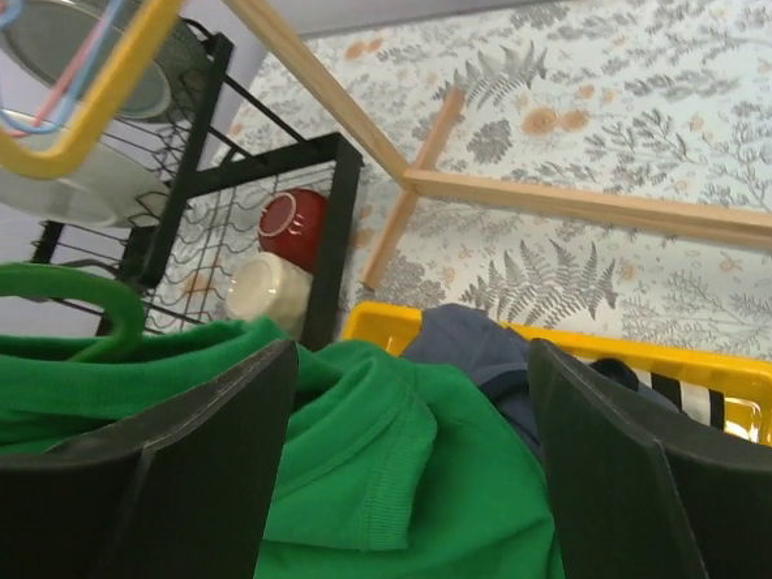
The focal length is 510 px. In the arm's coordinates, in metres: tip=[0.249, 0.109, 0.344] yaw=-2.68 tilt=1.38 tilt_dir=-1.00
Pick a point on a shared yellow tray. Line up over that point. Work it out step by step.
Shared yellow tray: at (762, 395)
Where the gripper would land: (617, 477)
Offset right in the image ≈ 0.109 m
Offset up in the image ≈ 0.041 m
Image right, in the arm's axes = (cos(yaw), sin(yaw)) = (cos(-2.68), sin(-2.68)) = (-0.895, -0.445)
Image up, in the arm's axes = (-sin(yaw), cos(yaw)) = (0.445, -0.895)
Move = offset right · image right + offset up · image up = 0.109 · (-0.895, -0.445) + 0.041 · (0.445, -0.895) = (-0.079, -0.085) m
Target = tip + move = (0.249, 0.109) + (-0.079, -0.085) = (0.170, 0.024) m
Distance to move = √((-0.079)² + (-0.085)²) = 0.116 m
Lined up before moving (within 0.02 m)? 0.116 ≥ 0.02, so no
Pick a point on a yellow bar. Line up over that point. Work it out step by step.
Yellow bar: at (138, 43)
Where the gripper would land: (617, 477)
Offset right in the image ≈ -0.115 m
Offset up in the image ≈ 0.150 m
Image right, in the arm's axes = (cos(yaw), sin(yaw)) = (cos(-2.68), sin(-2.68)) = (-0.895, -0.445)
Image up, in the arm's axes = (-sin(yaw), cos(yaw)) = (0.445, -0.895)
Move = offset right · image right + offset up · image up = -0.115 · (-0.895, -0.445) + 0.150 · (0.445, -0.895) = (0.170, -0.083) m
Target = tip + move = (0.249, 0.109) + (0.170, -0.083) = (0.419, 0.026) m
Distance to move = √(0.170² + (-0.083)²) = 0.189 m
Lined up before moving (within 0.02 m)? 0.189 ≥ 0.02, so no
